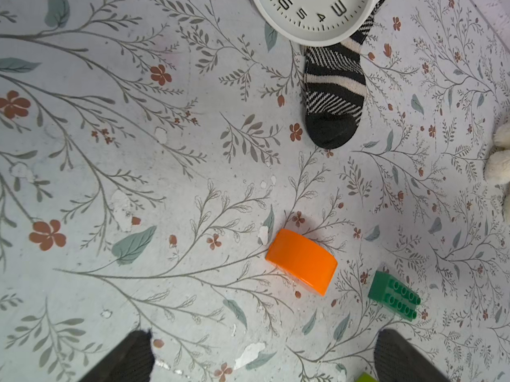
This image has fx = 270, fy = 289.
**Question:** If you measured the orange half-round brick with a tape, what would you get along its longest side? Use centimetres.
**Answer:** Roughly 5.8 centimeters at its longest.

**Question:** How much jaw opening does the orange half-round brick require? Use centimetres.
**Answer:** It measures about 3.1 centimeters.

